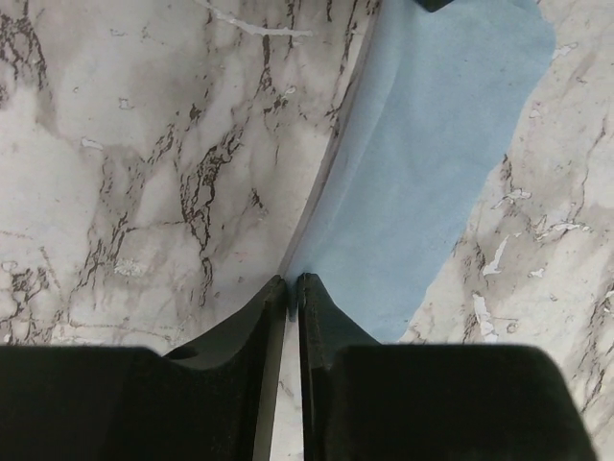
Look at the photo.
The surface at column 38, row 335 and the surface at column 79, row 238: distance? Use millimeters. Use a full sentence.
=> The distance from the surface at column 38, row 335 to the surface at column 79, row 238 is 42 millimeters.
Estimate how far from the lens the surface at column 79, row 238 is. Use millimeters. Use a full sentence.
=> From the lens, the surface at column 79, row 238 is about 131 millimeters away.
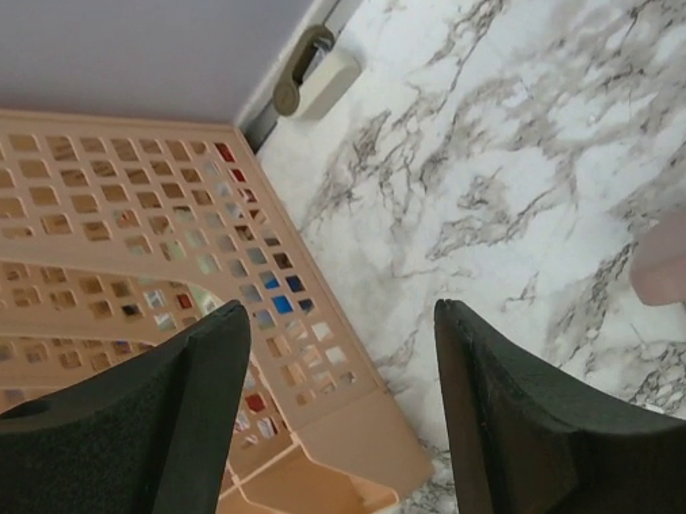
The surface at column 41, row 296 and the surface at column 49, row 425: distance? Use millimeters. Use a full sentence.
=> The distance from the surface at column 41, row 296 to the surface at column 49, row 425 is 347 millimeters.
Estimate how far from the lens the surface at column 75, row 257 is. Use millimeters. Use a full sentence.
=> From the lens, the surface at column 75, row 257 is about 304 millimeters away.
